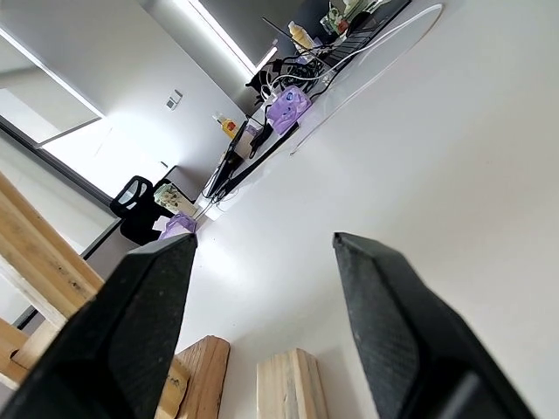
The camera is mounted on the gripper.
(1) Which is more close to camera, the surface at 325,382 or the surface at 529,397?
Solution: The surface at 529,397
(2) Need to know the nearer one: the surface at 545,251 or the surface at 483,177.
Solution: The surface at 545,251
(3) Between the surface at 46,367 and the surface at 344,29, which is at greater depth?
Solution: The surface at 344,29
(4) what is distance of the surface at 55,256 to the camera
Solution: 17.1 centimetres
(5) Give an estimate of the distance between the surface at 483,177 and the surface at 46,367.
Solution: 21.6 centimetres
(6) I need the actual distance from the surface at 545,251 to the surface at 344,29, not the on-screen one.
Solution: 136.8 centimetres
